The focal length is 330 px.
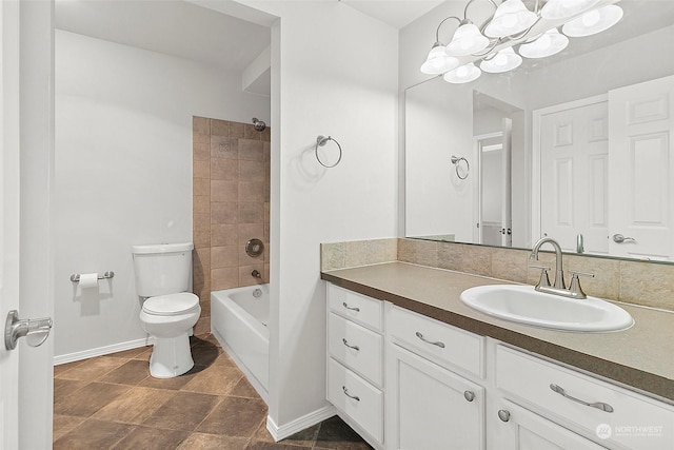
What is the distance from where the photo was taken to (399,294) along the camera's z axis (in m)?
1.38

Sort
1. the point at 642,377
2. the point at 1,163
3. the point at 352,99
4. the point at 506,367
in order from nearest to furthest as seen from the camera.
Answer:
the point at 1,163 < the point at 642,377 < the point at 506,367 < the point at 352,99

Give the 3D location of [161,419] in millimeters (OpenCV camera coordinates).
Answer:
(-981, 1090, 1851)

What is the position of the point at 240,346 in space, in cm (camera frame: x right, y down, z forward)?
(-71, 89, 244)

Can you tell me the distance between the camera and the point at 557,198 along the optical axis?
1465 millimetres

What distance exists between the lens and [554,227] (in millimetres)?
1473

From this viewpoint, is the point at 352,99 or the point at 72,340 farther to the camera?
the point at 72,340

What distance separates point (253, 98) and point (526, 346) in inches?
122

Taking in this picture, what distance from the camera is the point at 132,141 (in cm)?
267

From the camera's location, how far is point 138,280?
8.69 ft

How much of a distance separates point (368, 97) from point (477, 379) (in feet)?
5.41

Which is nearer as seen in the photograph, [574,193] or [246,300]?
[574,193]

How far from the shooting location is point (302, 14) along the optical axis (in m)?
1.77

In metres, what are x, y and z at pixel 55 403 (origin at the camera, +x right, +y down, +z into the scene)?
(-1.70, 1.07, 2.00)

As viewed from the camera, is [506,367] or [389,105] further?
[389,105]

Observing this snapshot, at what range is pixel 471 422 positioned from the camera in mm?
1121

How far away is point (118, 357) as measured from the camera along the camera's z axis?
102 inches

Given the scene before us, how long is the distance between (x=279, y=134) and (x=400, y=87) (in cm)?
98

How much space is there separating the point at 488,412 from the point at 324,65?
5.87 ft

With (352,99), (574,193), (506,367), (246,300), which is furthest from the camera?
(246,300)

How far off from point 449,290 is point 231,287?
2321 millimetres

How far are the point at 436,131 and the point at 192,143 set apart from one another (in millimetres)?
2101

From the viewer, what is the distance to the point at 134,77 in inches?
105
